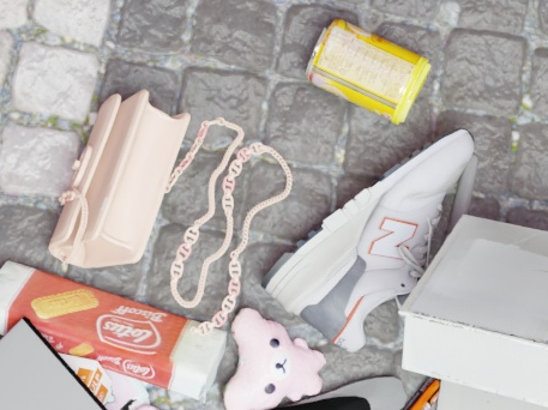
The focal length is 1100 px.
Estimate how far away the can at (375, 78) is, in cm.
105.7
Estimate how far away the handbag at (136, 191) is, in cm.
104.0
